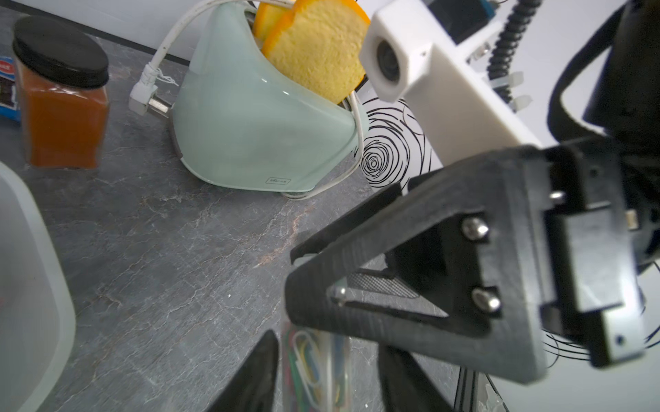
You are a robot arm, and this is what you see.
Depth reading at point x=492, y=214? About 6.6 centimeters.
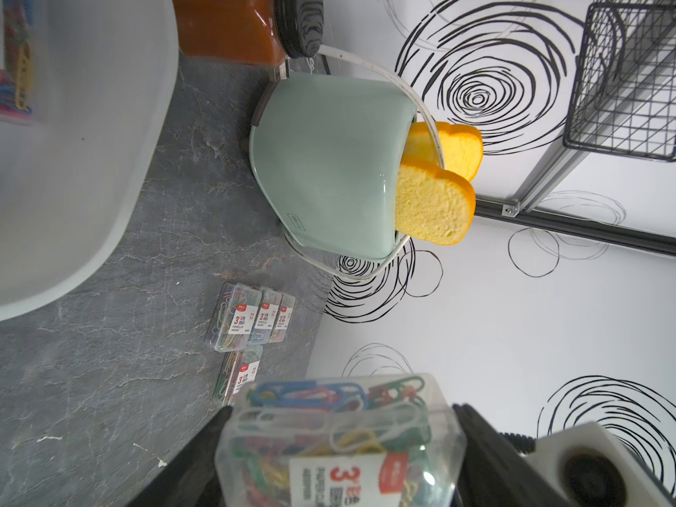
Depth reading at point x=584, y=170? About 54.9 centimeters.
